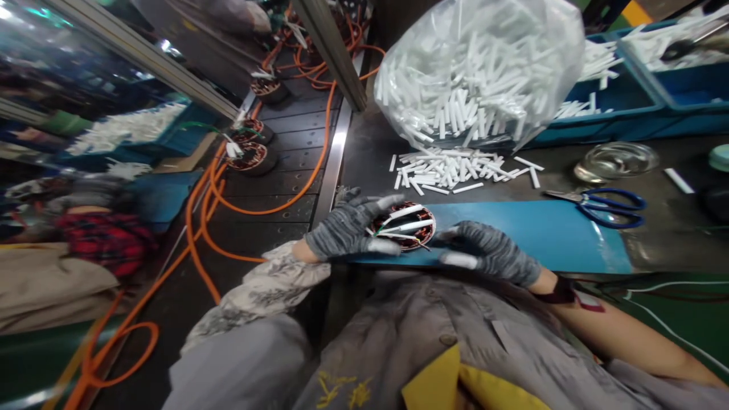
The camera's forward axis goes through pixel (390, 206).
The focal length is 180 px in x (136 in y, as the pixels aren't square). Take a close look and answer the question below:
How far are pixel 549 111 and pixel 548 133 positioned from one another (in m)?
0.089

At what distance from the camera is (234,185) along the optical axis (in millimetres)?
569

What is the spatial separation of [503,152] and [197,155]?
981 millimetres

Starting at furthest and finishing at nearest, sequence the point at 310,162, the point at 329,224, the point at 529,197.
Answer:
the point at 310,162, the point at 529,197, the point at 329,224

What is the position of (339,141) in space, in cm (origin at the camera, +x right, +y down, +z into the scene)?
(-14.8, -25.1, 52.1)

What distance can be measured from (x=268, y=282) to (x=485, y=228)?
302 millimetres

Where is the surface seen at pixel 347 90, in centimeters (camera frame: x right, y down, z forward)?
(-11.6, -41.3, 48.0)

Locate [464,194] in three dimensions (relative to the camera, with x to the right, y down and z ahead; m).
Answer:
(0.155, -0.031, 0.373)

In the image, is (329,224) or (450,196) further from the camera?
(450,196)

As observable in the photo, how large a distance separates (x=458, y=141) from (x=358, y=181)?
25.2cm

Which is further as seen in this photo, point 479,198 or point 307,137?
point 307,137

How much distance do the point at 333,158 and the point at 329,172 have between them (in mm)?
59

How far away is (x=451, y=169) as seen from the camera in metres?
0.372

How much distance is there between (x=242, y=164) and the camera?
51.3 centimetres

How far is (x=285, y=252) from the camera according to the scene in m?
0.252

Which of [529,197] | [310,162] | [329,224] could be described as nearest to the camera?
[329,224]

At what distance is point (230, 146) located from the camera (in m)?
0.476

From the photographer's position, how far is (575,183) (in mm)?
348

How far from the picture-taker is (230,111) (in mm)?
679

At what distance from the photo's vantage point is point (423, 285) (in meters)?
0.370

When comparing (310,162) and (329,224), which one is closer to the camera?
(329,224)

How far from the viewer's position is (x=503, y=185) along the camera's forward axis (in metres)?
0.367

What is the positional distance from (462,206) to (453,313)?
9.35 inches
